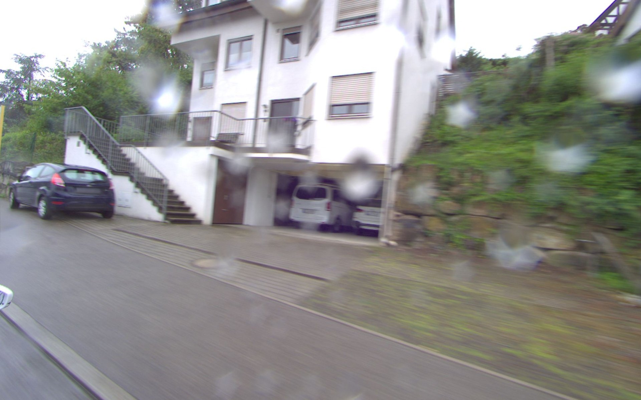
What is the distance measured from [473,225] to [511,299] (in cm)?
349

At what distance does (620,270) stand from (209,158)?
11.1m

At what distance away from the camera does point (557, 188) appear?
7977 millimetres

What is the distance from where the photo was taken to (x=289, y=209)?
15.8 m

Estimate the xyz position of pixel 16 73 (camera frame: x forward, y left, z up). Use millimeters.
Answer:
(42429, 39278, 16822)

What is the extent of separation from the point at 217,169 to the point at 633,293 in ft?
37.4

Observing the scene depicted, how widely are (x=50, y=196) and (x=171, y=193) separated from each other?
3.35 m

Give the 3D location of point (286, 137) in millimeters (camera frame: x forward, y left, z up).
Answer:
(11295, 1222, 2351)

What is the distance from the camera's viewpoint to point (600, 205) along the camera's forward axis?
7.46 m

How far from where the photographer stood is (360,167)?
1028cm

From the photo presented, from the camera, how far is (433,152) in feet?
36.7

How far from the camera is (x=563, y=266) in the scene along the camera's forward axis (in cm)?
763

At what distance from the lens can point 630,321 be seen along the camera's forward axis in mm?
4786

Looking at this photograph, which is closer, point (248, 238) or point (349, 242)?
point (248, 238)

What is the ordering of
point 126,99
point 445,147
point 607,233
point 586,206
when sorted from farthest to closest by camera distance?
point 126,99
point 445,147
point 586,206
point 607,233

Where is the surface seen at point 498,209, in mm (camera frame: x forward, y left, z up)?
(8456, -4523, -1)

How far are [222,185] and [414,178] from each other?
679 cm

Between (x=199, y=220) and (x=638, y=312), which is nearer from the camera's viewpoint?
(x=638, y=312)

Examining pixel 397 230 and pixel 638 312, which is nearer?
pixel 638 312

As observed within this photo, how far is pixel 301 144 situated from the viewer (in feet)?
39.2

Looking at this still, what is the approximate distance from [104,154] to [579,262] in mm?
14455

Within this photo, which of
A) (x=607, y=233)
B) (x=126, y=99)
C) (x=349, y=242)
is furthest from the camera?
(x=126, y=99)

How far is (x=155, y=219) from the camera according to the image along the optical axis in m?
10.0
